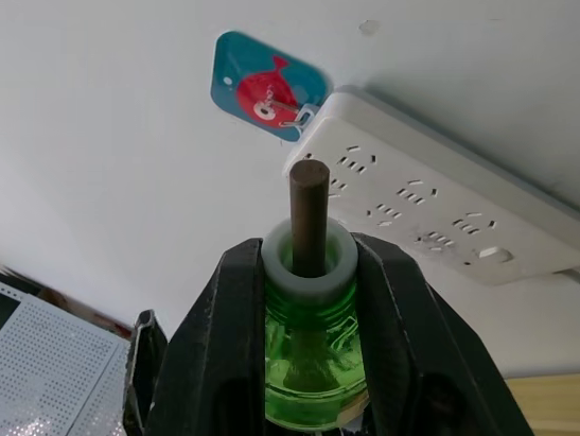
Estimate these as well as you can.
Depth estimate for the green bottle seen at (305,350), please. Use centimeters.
It's roughly 9 cm from the lens.

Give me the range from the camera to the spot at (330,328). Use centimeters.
The spot at (330,328) sits about 9 cm away.

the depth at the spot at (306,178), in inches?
3 in.

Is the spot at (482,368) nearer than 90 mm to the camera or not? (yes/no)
yes

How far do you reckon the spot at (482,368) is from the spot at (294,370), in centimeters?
Looks like 4 cm.

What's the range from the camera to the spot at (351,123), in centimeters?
18 cm, roughly.

